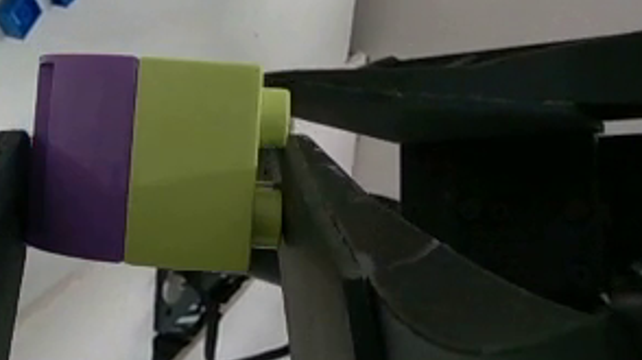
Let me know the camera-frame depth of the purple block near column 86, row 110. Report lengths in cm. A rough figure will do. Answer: 13 cm
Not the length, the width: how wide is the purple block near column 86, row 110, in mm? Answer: 16 mm
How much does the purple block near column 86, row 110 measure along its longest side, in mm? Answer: 31 mm
